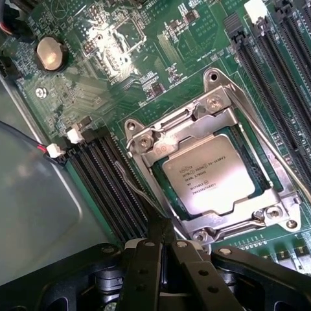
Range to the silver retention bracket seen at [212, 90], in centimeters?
13.6 cm
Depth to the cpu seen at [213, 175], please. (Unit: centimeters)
14.6 cm
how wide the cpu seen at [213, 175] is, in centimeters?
4.3 cm
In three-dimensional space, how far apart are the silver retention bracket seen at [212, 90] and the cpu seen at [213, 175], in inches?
1.9 in
